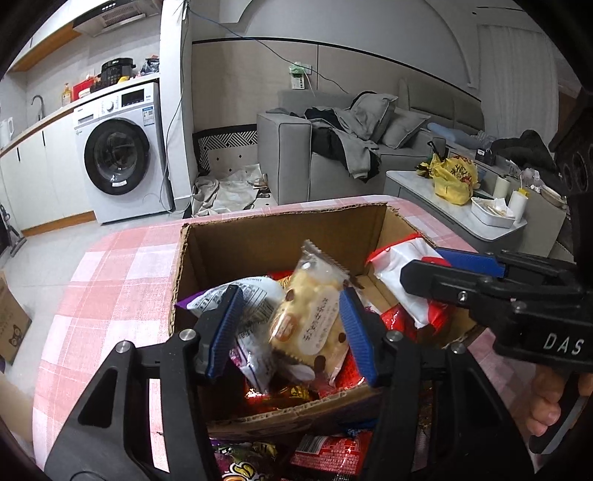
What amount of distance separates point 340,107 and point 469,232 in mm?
1897

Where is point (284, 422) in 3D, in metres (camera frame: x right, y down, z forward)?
(-0.003, 0.093, 0.081)

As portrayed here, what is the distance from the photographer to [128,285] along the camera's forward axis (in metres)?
0.296

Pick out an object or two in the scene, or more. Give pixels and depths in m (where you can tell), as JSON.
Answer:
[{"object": "open brown cardboard box", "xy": [237, 237], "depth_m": 0.224}, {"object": "grey sofa", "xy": [297, 163], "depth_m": 1.366}, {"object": "white-and-grey printed snack bag", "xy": [252, 300], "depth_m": 0.154}, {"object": "clear-wrapped pale yellow cake packet", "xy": [315, 315]}, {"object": "white front-loading washing machine", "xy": [119, 155], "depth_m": 1.321}]

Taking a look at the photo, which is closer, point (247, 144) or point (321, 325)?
point (321, 325)

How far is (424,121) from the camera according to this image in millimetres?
1841

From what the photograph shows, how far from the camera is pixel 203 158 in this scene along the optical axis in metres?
2.078

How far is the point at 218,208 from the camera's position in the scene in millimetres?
1556

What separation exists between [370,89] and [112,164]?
8.911 ft

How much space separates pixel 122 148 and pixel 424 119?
9.025 feet

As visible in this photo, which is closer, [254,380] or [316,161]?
[254,380]

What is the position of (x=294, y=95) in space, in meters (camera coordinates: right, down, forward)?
(0.034, -1.314, 1.935)

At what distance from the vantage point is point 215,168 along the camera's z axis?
85.68 inches

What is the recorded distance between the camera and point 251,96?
1930mm

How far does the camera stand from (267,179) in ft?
5.867

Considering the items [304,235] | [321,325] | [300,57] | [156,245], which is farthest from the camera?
[300,57]

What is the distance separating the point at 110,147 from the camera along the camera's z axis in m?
1.248

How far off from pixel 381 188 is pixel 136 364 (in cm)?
176.5
